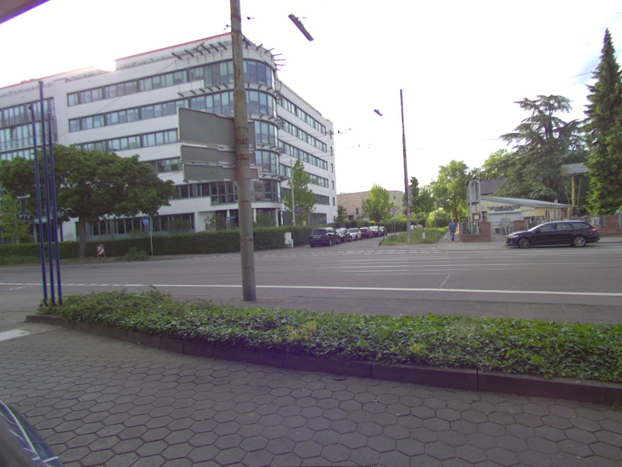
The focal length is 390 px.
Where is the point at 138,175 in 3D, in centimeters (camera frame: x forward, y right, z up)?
(3296, -1430, 468)

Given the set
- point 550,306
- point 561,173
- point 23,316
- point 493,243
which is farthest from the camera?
point 561,173

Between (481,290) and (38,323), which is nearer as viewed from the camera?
(38,323)

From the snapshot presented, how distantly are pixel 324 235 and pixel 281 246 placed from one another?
3.84 metres

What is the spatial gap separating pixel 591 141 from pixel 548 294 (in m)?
38.6

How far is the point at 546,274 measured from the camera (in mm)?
11231

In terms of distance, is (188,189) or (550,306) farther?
(188,189)

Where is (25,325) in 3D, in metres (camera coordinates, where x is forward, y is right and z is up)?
(7.82, -5.57, -1.75)

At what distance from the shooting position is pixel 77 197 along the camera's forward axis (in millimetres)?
31308

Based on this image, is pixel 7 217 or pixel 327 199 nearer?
pixel 7 217

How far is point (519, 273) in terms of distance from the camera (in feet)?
39.0

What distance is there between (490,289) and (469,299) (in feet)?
4.22

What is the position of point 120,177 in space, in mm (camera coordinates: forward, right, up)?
(31759, -15235, 4371)

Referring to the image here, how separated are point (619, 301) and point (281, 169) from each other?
4730 cm

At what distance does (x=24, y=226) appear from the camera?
44.8 meters

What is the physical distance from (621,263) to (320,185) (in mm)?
55667

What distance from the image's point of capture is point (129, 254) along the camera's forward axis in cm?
3630

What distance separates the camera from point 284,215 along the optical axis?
51877 millimetres

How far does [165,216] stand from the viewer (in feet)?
146

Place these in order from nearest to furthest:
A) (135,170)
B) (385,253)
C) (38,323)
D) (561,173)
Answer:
1. (38,323)
2. (385,253)
3. (135,170)
4. (561,173)

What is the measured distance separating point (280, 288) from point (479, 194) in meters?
21.6

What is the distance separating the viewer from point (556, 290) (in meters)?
9.06

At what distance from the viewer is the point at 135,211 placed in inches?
1222
